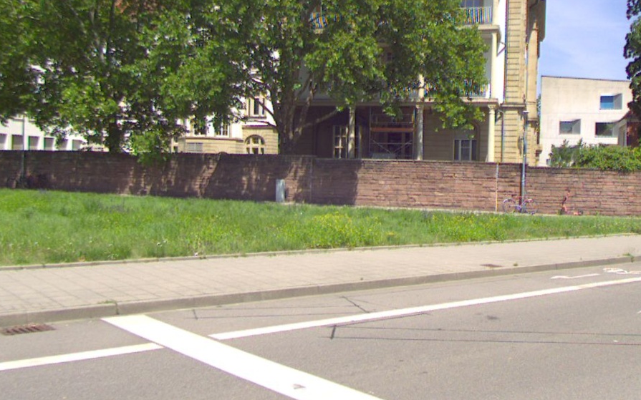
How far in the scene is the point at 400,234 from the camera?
54.9 ft

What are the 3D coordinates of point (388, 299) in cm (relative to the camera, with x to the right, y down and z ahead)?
(93, 131, 969)

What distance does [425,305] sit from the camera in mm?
9108

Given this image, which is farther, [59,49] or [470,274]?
[59,49]

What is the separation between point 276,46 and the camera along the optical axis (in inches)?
1335

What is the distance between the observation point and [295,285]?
1002 centimetres

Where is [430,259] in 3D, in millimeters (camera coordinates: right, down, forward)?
(2051, 1068, 13209)

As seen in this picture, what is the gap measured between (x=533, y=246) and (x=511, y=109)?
99.9ft

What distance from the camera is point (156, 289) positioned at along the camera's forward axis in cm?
930

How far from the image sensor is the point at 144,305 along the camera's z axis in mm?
8622

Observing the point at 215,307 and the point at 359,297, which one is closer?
the point at 215,307

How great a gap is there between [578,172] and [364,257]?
75.7 feet

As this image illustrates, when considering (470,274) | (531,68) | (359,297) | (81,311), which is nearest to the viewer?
(81,311)

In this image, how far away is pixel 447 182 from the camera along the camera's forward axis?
111ft

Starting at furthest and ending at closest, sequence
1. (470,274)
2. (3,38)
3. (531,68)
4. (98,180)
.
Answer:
(531,68) → (98,180) → (3,38) → (470,274)

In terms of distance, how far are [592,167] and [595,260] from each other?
1973 cm

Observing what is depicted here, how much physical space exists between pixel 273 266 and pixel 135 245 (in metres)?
2.75

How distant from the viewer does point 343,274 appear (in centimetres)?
1116

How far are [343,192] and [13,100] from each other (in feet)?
83.2

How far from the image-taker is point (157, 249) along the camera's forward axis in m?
11.9

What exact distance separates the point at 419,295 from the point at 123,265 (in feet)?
15.3

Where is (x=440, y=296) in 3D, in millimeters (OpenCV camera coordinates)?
(1682, 1306, 9954)
